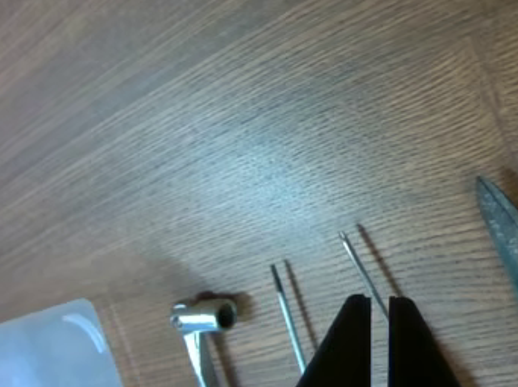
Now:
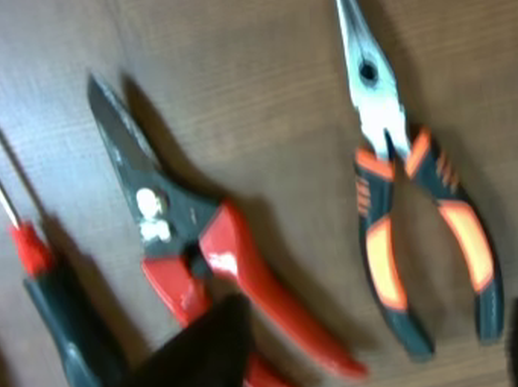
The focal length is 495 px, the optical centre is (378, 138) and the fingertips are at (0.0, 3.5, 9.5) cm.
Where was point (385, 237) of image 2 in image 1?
out of view
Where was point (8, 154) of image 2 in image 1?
[376, 257]
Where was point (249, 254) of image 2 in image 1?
out of view
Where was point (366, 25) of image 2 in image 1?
out of view
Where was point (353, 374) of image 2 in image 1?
out of view
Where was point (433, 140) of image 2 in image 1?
out of view
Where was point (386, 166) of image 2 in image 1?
out of view
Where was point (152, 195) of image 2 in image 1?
out of view
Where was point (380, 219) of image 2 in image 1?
out of view
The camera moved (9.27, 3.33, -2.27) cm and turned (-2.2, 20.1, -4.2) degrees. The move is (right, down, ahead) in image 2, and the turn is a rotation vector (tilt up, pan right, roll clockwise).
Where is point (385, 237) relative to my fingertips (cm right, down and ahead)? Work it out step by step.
Same point in image 1: out of view, so can't triangulate
Estimated depth: about 19.8 cm
Right of the camera = (x - centre x) * depth / focal length = (385 - 378) * 19.8 / 495 = 0.3 cm
Down from the camera = (y - centre y) * depth / focal length = (237 - 138) * 19.8 / 495 = 4.0 cm
Offset = (right, down, depth) - fingertips = (0.3, 4.0, 19.8) - (0.0, 3.5, 9.5) = (0.3, 0.5, 10.3) cm
Between the fingers? no
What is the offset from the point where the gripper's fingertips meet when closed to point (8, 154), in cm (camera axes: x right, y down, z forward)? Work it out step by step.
Same point in image 1: (376, 257)
Lens distortion: small
With the camera's turn undone = (376, 257) rotated by (2.2, -20.1, 4.2) degrees = (187, 237)
Parallax in x = 187 - 8 = 179 px
Pixels from centre = 187 - 378 = -191 px
Depth = (focal length * move right - pixels from centre * move ahead) / parallax = (495 * 9.27 - (-191) * (-2.27)) / 179 = (4588.65 - 433.57) / 179 = 4155.08 / 179 = 23.2 cm
Right of the camera: about -17.6 cm
Down from the camera: about 0.8 cm
Offset = (right, down, depth) - fingertips = (-17.6, 0.8, 23.2) - (0.0, 3.5, 9.5) = (-17.6, -2.7, 13.7) cm
Between the fingers? no
